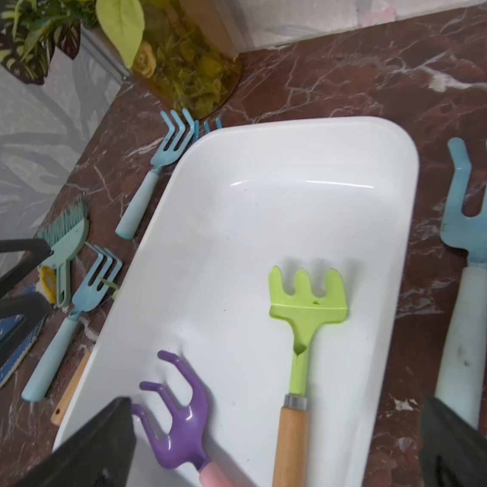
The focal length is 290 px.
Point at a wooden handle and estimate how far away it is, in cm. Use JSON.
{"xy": [292, 439], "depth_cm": 21.5}
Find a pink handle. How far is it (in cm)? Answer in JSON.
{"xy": [212, 471], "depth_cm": 23.4}
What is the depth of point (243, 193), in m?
0.361
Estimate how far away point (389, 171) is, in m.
0.247
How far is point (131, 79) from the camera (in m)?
0.662
